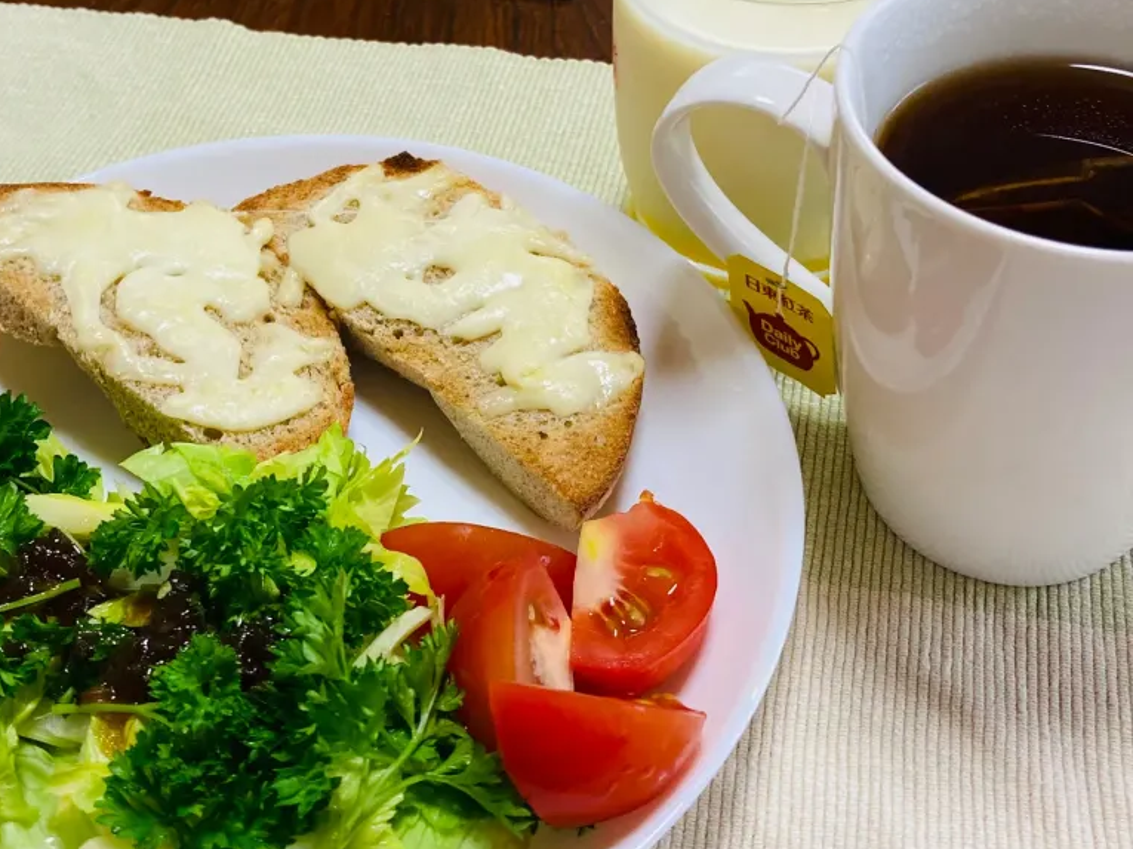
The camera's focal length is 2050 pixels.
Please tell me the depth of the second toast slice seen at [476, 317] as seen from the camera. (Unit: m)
0.456 metres
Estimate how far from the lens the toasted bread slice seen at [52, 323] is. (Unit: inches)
18.4 inches
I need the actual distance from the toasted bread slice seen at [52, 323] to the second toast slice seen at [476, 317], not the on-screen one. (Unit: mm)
97 millimetres
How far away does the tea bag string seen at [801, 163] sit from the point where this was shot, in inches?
17.4 inches
